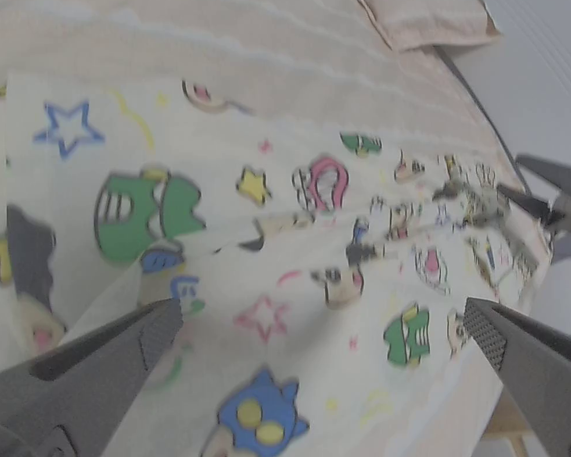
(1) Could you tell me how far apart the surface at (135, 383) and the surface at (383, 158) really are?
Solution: 0.227 meters
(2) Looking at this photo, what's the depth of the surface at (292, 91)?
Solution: 0.233 meters
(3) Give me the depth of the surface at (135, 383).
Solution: 0.080 meters
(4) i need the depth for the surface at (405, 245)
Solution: 0.219 meters
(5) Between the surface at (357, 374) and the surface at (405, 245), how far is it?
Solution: 0.102 meters
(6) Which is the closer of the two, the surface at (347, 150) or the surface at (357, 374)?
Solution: the surface at (357, 374)
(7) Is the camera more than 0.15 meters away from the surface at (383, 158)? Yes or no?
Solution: yes
